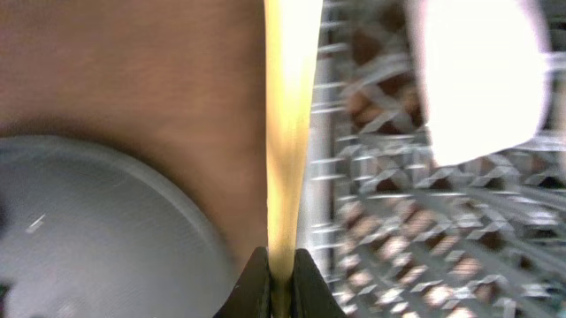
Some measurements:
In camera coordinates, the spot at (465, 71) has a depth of 16 cm.
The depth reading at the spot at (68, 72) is 27 cm.
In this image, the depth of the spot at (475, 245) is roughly 27 cm.
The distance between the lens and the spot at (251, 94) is 27 cm.
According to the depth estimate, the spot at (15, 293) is 29 cm from the camera.
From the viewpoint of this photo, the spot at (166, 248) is 29 cm away.
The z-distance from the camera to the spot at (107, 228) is 28 cm.
